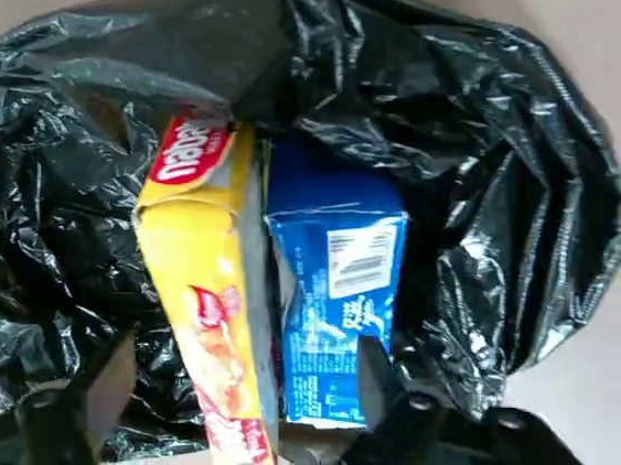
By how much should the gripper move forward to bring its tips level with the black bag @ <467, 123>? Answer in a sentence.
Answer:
Ignoring sideways offset, the black bag @ <467, 123> is ahead of the fingertips along the gripper's pointing direction by 0.011 m.
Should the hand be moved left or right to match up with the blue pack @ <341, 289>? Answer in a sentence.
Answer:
Relative to my fingers, the blue pack @ <341, 289> is on my right.
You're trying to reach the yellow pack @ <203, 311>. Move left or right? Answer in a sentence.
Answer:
Measured against the claw, the yellow pack @ <203, 311> lies left.
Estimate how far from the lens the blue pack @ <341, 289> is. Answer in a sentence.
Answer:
The z-distance from the camera to the blue pack @ <341, 289> is 0.179 m.
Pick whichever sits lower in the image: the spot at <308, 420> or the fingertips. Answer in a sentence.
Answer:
The spot at <308, 420> is lower in the image.
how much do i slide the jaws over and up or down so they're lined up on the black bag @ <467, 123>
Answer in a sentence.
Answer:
Aligning the claw with the black bag @ <467, 123> in the gripper's own frame takes 0.080 m to the right and 0.080 m up.
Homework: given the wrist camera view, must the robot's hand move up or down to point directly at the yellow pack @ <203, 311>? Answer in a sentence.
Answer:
For pointing at the yellow pack @ <203, 311>, the required shift in the wrist image is up.
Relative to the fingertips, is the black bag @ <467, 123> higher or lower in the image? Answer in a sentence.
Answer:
The black bag @ <467, 123> is higher in the image.
